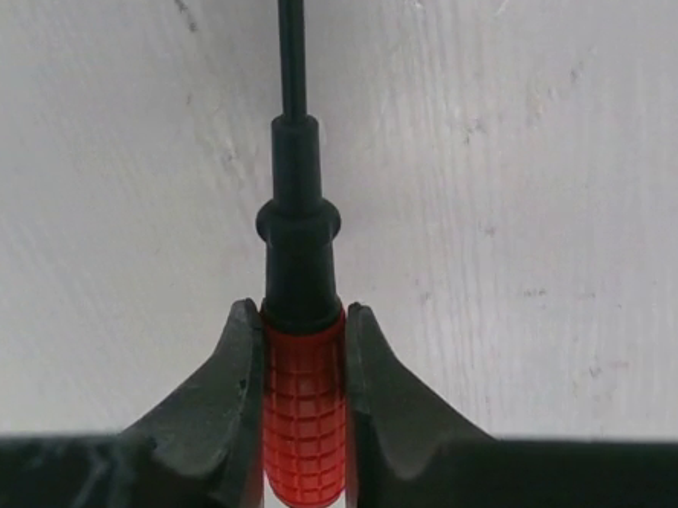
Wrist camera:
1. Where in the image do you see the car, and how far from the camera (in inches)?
I don't see any car in this image.
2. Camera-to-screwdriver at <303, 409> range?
5.5 in
